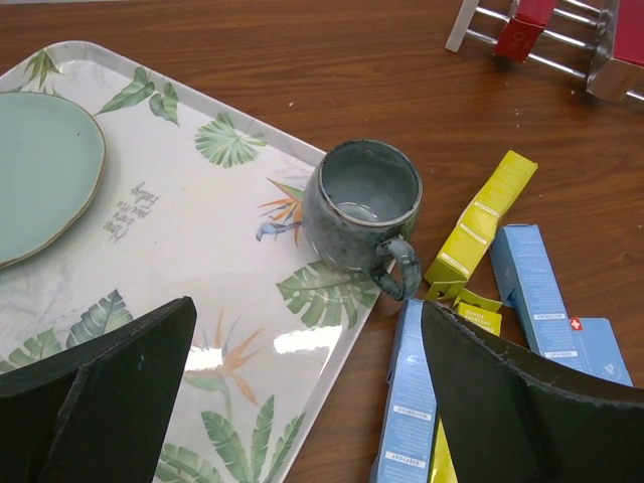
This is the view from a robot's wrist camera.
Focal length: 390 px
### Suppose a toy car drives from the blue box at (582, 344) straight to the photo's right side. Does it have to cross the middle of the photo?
no

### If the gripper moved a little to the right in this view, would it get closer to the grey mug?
yes

